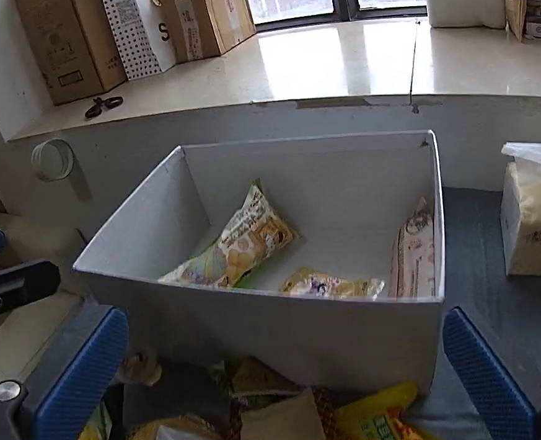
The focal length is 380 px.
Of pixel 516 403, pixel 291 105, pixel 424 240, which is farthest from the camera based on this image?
pixel 291 105

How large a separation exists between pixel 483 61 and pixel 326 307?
44.3 cm

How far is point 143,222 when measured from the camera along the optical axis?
384mm

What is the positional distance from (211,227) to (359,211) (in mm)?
197

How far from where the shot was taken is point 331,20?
0.868 metres

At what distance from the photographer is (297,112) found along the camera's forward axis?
0.463 metres

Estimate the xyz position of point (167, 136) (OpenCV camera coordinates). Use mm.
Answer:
(-160, -128, 565)

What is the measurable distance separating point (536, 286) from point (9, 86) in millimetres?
1104

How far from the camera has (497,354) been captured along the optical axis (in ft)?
0.253

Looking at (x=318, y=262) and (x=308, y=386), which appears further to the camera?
(x=318, y=262)

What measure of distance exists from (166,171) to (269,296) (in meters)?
0.247

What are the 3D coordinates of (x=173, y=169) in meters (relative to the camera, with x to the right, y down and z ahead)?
(-0.113, -0.058, 0.431)

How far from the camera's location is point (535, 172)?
293 mm

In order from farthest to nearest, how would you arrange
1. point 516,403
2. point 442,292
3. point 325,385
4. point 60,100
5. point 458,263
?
point 60,100 → point 458,263 → point 325,385 → point 442,292 → point 516,403

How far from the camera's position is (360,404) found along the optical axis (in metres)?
0.254

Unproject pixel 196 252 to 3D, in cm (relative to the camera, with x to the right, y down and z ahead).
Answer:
(-9.1, 4.0, 46.3)

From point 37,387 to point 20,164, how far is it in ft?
3.127

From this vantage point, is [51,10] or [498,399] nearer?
[498,399]

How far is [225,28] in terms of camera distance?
794mm

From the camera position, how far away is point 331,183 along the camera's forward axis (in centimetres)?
40.0

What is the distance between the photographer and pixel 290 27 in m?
0.904

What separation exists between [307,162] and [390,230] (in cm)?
11.8

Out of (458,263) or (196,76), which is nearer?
(458,263)
